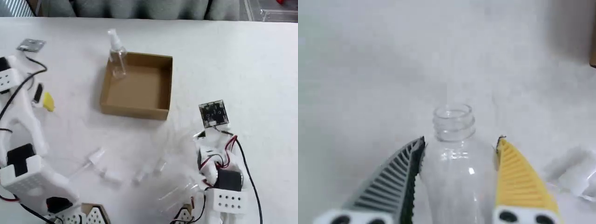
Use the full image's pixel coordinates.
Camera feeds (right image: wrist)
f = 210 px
Estimate the camera's range to pixel <577, 58>. I need it in millimetres. Roughly is fine. 179 millimetres
I want to know how far pixel <403, 183> is from the camera. I need it in millimetres. Roughly is fine. 92 millimetres
Determine whether pixel <586, 165> is located at a distance greater than 400 millimetres from the camera. no
Let me know the depth of pixel <358, 144>. I need it in millimetres. Roughly is fine. 214 millimetres
How far is pixel <593, 12> from me, looking through this camera, in millimetres? Roughly is fine. 166 millimetres
How far from the camera would you say pixel <568, 125> is, in millimetres? Roughly is fine. 200 millimetres
